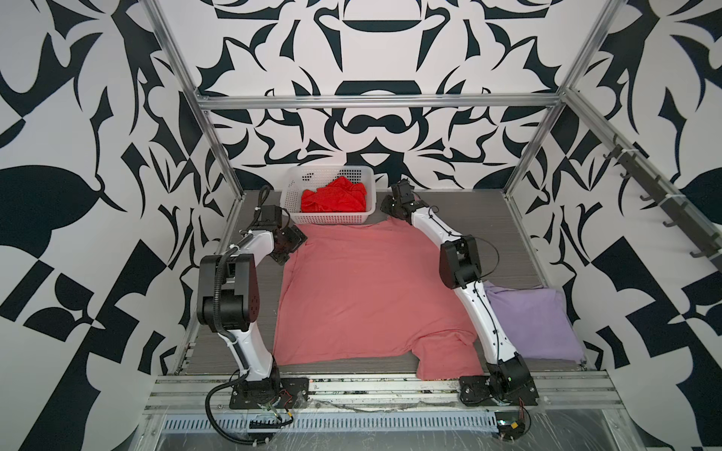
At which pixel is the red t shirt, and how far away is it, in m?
(341, 194), 1.143 m
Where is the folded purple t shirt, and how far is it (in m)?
(537, 319), 0.861 m
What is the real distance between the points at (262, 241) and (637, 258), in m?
0.91
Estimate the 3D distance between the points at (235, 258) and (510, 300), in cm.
82.0
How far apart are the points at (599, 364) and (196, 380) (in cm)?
113.0
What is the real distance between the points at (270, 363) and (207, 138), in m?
0.82
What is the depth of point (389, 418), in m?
0.72
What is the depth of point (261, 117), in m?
1.02
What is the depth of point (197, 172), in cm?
99.3
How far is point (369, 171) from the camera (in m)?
1.18
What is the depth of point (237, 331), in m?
0.53
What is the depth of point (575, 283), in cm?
90.1
